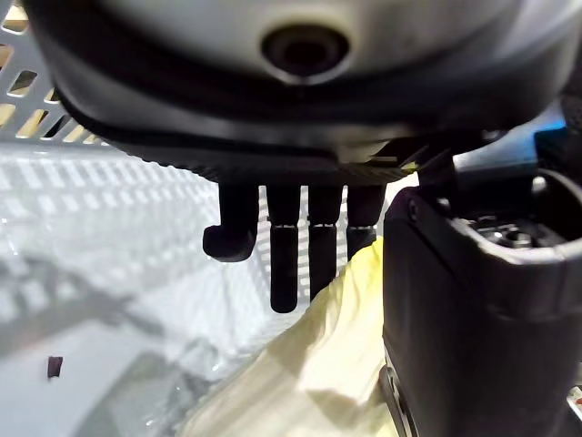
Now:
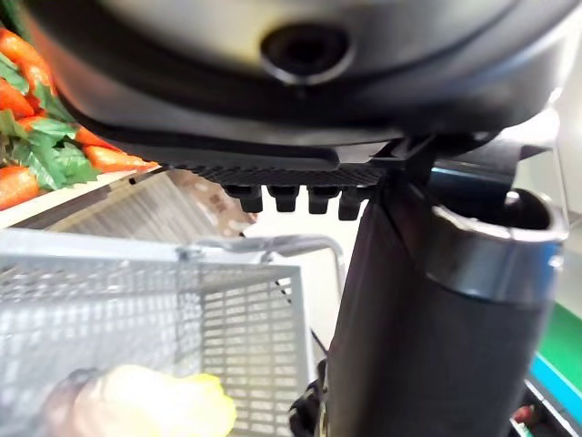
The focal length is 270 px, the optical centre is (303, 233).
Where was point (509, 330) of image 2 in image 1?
moved
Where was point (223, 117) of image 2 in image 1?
on the gripper
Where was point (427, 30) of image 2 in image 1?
moved
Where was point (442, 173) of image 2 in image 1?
moved
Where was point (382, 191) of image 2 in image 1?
on the gripper
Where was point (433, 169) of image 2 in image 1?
moved
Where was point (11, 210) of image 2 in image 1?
out of view
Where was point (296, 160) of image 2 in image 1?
on the gripper
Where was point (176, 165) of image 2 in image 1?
on the gripper
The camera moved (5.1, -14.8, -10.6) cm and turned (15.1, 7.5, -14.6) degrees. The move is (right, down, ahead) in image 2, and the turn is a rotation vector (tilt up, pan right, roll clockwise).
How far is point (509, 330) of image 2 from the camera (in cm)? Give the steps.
In image 1: it moved, so can't triangulate
Depth by eye: about 4.5 cm
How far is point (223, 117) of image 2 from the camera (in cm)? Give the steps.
In image 1: it moves with the camera, so can't triangulate
Depth by eye: about 5.1 cm
